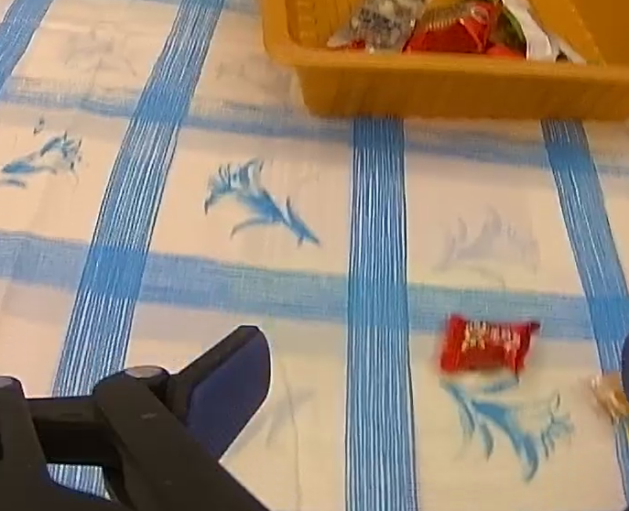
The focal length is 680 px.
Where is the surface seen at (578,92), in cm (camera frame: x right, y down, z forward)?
(15.0, -9.3, 36.4)

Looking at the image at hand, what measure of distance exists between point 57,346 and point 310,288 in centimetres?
11.6

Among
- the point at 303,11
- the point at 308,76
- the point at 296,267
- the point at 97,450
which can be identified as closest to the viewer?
the point at 97,450

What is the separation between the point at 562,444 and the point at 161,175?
0.747 ft

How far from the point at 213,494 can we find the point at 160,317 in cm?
22.6

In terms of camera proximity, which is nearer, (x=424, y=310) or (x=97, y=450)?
(x=97, y=450)

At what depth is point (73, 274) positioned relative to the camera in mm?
298

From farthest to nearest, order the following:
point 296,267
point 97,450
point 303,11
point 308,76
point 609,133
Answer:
point 303,11 > point 609,133 > point 308,76 > point 296,267 > point 97,450

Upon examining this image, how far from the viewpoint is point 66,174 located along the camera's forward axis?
33.1 cm

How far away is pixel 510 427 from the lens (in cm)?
27.3

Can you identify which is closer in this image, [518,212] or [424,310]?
[424,310]

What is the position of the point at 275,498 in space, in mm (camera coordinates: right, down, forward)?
(-18, 92, 248)

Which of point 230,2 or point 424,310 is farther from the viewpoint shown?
point 230,2

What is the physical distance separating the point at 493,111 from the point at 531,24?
0.084m

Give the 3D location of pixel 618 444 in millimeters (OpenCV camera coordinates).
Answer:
(128, 86, 269)

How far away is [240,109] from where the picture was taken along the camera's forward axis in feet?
1.223

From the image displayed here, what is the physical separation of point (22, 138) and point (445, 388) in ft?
0.817

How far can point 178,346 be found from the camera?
0.929 ft

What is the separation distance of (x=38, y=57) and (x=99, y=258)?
157 millimetres

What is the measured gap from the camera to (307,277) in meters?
0.311

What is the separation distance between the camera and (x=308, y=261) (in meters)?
0.316

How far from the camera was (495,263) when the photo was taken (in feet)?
1.069

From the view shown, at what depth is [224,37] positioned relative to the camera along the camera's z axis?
41.0cm
